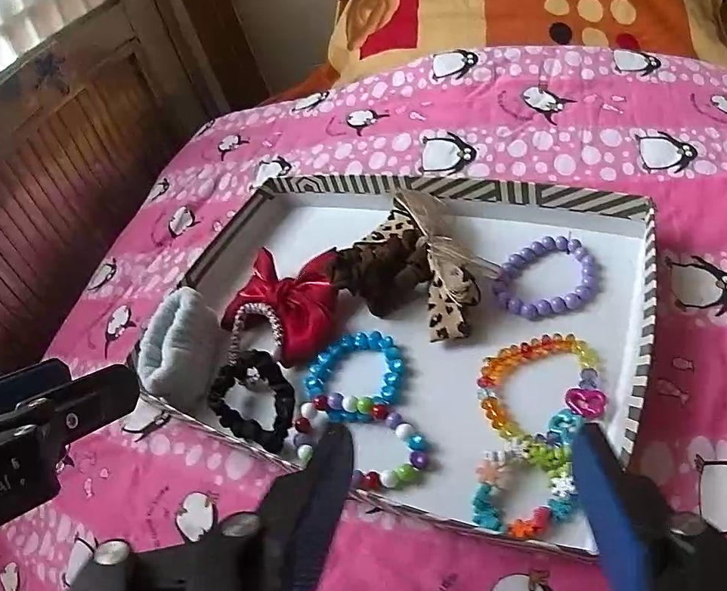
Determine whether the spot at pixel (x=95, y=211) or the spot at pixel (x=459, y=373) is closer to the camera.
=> The spot at pixel (x=459, y=373)
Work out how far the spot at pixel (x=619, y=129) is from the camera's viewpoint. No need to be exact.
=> 34cm
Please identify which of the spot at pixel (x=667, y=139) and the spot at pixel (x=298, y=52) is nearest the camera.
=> The spot at pixel (x=667, y=139)
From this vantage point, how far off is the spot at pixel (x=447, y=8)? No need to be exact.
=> 49cm
